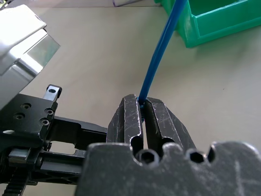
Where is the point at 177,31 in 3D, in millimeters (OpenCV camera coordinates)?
(66, -90, 215)

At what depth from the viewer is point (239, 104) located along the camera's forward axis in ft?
0.471

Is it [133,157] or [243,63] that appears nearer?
[133,157]

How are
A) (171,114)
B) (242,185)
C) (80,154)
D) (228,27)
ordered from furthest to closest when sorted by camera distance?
(228,27), (80,154), (171,114), (242,185)

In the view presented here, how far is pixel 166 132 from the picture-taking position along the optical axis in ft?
0.220

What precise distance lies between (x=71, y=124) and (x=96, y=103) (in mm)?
71

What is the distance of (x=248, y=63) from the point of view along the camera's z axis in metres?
0.161

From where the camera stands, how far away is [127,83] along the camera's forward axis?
0.194 m

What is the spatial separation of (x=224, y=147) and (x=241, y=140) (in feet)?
0.322

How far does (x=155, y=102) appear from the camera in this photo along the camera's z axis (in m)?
0.088

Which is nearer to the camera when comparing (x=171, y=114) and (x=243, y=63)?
(x=171, y=114)

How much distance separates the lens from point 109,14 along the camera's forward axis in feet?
0.970

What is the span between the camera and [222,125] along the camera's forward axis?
139 millimetres

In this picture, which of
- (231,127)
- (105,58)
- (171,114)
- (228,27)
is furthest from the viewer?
(105,58)

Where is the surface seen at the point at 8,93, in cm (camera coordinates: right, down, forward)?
(-5.7, -0.2, 7.7)

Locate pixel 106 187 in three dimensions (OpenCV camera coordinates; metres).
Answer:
(-0.006, 0.023, 0.042)

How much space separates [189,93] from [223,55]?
0.199ft

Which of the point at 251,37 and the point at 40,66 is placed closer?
the point at 40,66

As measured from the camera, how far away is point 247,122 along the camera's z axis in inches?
5.29

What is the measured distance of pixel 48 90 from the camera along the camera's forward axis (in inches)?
4.82

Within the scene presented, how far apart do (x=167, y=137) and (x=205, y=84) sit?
0.397 ft

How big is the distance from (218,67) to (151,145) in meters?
0.139

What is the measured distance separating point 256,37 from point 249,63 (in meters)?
0.037
